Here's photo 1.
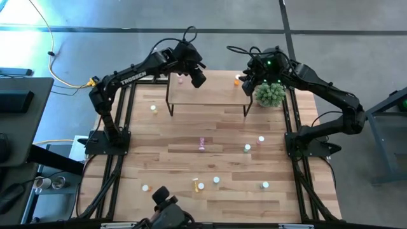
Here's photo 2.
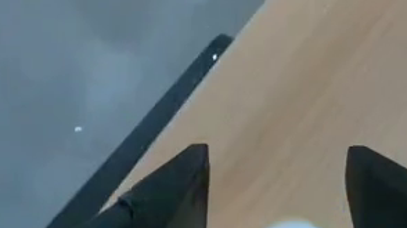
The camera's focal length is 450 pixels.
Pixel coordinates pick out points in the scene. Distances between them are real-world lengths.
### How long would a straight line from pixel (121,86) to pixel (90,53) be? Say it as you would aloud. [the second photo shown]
Sixteen centimetres.

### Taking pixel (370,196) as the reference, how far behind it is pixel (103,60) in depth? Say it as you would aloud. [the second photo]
One hundred thirty centimetres.

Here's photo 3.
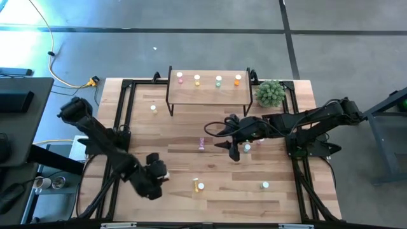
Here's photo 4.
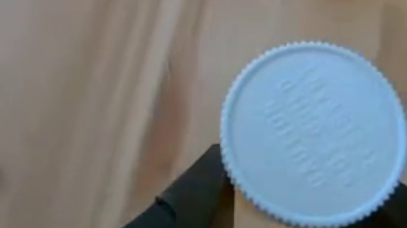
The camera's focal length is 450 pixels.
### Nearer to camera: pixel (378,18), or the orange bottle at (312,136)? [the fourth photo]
The orange bottle at (312,136).

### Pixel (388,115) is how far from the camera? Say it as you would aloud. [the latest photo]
Seven centimetres.

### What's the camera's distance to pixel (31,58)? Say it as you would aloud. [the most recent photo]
Twenty centimetres.

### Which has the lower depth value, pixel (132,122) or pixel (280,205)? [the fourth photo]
Pixel (280,205).

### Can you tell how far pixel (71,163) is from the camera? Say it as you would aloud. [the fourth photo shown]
Nineteen centimetres.

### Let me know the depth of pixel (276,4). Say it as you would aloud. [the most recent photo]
Twenty-one centimetres.

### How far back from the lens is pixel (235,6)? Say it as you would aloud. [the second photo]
One hundred thirty-seven centimetres.

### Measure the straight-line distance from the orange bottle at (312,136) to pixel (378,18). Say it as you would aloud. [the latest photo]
Seventeen centimetres.

